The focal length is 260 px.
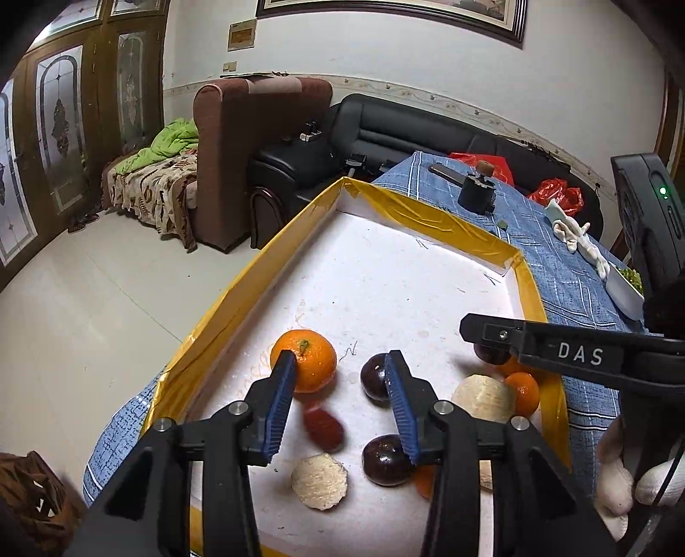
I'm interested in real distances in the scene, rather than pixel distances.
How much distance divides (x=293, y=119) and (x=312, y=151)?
10.06 inches

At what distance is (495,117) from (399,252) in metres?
1.617

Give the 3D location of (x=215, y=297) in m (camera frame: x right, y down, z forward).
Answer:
(-0.596, 0.040, 1.151)

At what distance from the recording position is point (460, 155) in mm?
1059

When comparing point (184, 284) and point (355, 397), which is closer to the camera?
point (355, 397)

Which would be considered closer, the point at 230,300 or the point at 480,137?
the point at 230,300

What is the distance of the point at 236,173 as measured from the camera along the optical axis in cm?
111.4

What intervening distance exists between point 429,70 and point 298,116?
2.859ft

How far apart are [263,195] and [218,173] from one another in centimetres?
25.6

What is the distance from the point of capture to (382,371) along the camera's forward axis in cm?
14.0

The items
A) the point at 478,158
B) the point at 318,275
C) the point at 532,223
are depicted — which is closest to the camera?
the point at 318,275

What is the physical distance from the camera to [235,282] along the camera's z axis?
0.453 feet

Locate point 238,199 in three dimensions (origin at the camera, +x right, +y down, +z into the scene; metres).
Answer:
(-0.529, -0.454, 1.222)

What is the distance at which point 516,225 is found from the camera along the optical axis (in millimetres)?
415

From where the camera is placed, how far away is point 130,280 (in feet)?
3.706

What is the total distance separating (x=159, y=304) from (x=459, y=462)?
4.505 feet

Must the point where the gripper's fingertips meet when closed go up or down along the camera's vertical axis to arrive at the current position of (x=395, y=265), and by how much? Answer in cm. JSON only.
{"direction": "up", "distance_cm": 5.7}

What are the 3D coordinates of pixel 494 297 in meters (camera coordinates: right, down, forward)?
(0.161, 0.009, 0.244)

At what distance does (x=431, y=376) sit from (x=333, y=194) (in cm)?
19.7

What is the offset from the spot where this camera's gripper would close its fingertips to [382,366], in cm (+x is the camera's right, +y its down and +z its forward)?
(2.3, 0.9, 1.1)

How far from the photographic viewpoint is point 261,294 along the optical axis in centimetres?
17.6

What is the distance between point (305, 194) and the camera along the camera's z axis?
45.45 inches

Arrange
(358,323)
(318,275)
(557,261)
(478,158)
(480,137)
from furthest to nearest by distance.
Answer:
(480,137)
(478,158)
(557,261)
(318,275)
(358,323)

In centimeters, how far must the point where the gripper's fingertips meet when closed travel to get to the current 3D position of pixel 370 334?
5.7

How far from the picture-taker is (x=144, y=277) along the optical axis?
45.90 inches

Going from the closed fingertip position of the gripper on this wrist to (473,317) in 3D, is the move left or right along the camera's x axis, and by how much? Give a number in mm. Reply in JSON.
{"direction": "right", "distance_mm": 81}

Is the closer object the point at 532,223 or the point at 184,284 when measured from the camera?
the point at 532,223
